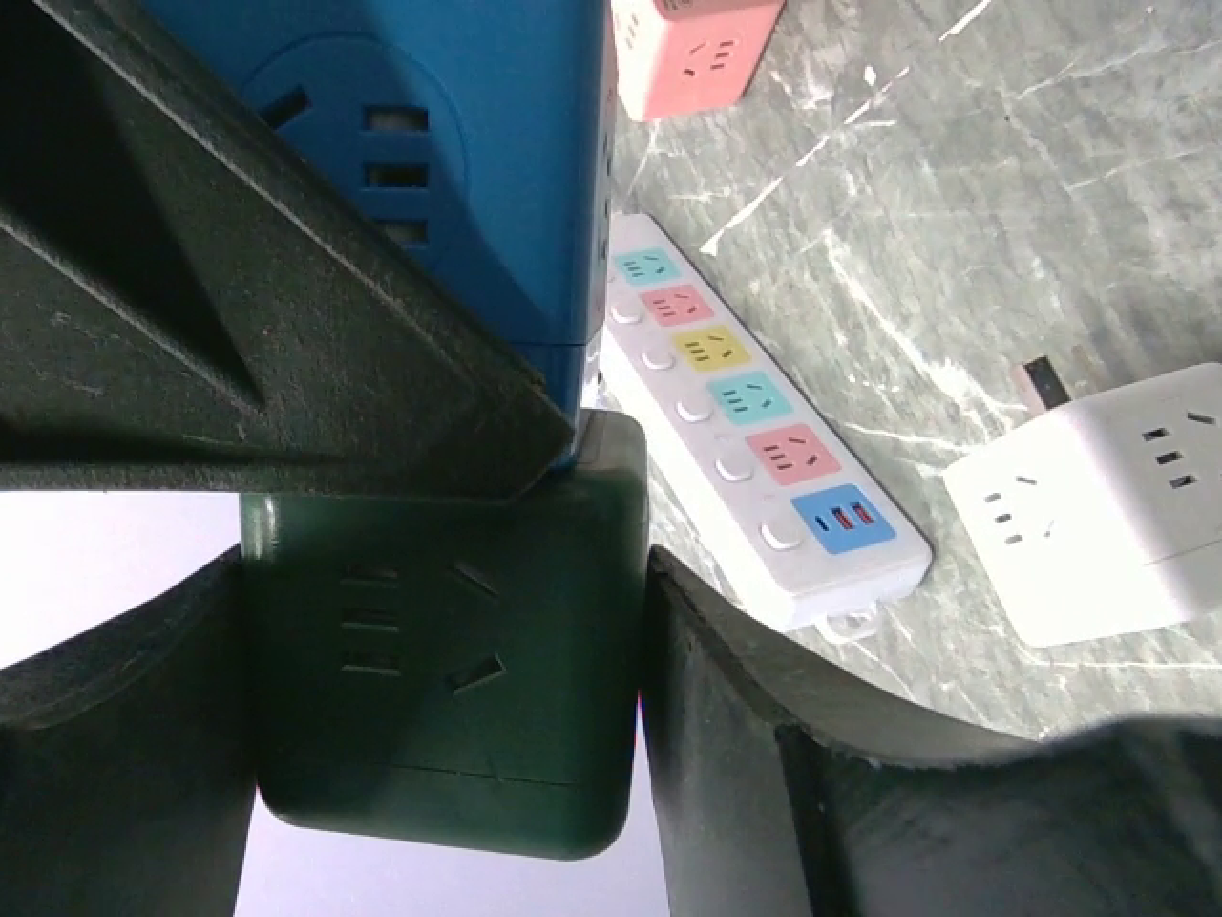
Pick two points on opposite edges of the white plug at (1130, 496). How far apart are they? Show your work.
Physical size ≈ 5.7 cm
Endpoints: (1094, 395), (1177, 623)
Size in the image = √((1177 − 1094)² + (623 − 395)²) = 243 px
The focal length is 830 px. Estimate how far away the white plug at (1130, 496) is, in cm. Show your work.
Depth = focal length × physical size ÷ size in the image = 830 × 5.7 ÷ 243 = 19.5 cm
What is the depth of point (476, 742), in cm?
11.5
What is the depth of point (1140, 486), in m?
0.197
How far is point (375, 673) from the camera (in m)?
0.114
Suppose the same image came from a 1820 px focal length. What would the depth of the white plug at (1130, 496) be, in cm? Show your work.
Depth = focal length × physical size ÷ size in the image = 1820 × 5.7 ÷ 243 = 42.7 cm
